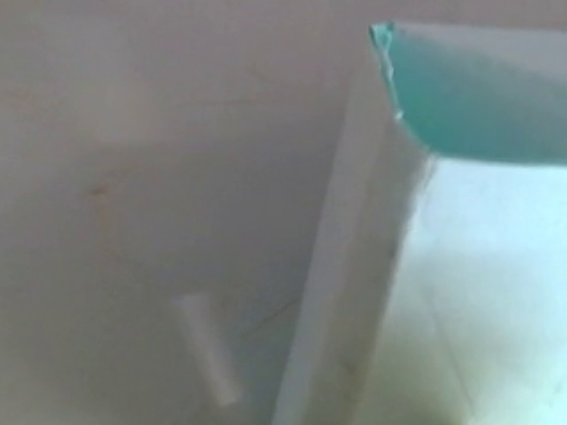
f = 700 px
Prompt: Tell me the depth offset from point [532, 273] to point [59, 126]. Give it in millimeters. Digits only.
Response: 42

Prompt: how far is point [32, 192] from point [98, 339] in real life
Give it in millimeters. Digits only.
Response: 29

Prompt: what is distance of point [98, 339] to the camera
Give it in millimeters. Digits only.
Response: 129

Prompt: what is distance of point [268, 80] to the camera
Give it in millimeters. Digits only.
Response: 157

Prompt: How far into the scene is point [495, 349], counting from the camera in millimeters? Digits only.
Response: 91

Prompt: Give the depth of point [32, 192] relative to the camera. Give it in millimeters. Digits only.
Response: 125

